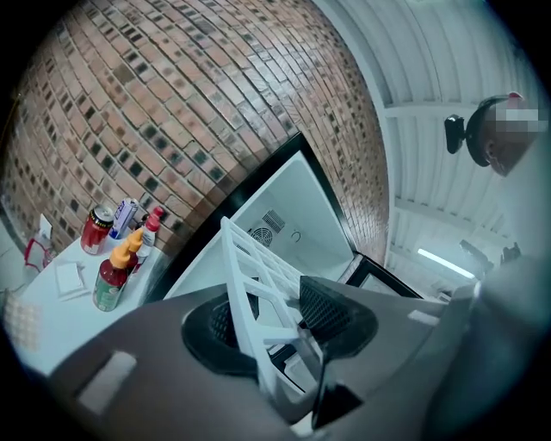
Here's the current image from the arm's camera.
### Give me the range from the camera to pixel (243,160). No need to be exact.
46 centimetres

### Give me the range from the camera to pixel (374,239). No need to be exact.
159 centimetres

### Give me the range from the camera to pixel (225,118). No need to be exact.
38 centimetres

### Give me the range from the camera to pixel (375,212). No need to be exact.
128 centimetres

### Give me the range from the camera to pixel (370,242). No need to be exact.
151 centimetres

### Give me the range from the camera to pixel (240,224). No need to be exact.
38 centimetres

